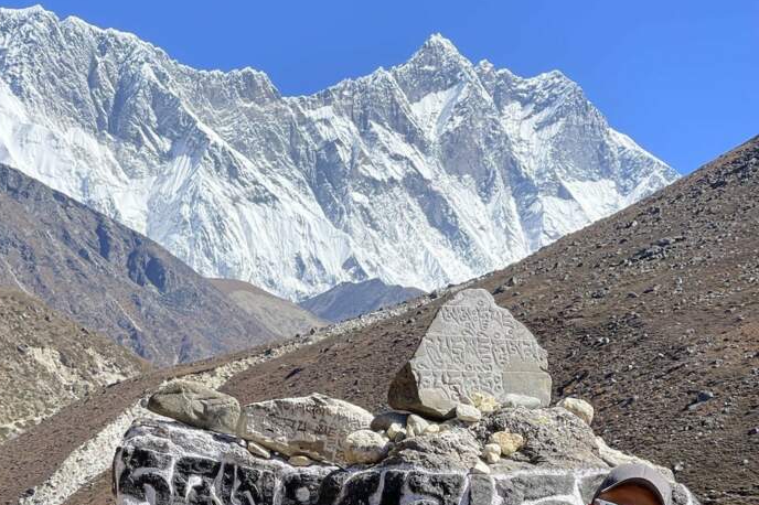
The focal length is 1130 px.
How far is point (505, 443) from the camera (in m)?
7.68
